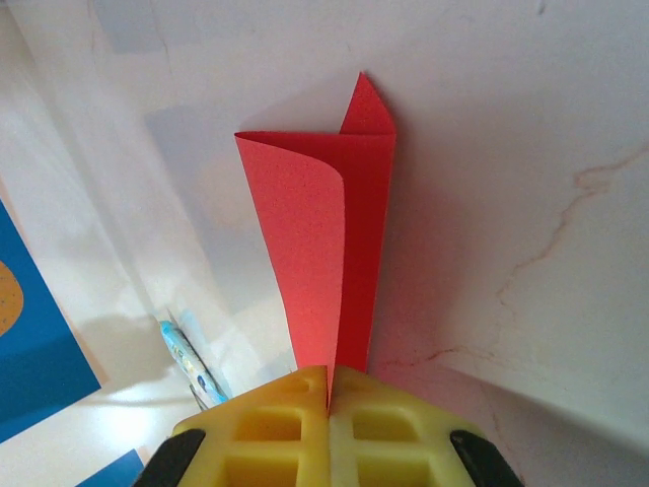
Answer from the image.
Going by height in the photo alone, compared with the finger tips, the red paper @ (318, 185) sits higher.
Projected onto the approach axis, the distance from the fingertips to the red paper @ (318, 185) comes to 1.0 inches.
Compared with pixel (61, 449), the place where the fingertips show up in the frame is higher.
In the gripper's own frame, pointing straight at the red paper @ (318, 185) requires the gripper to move up.
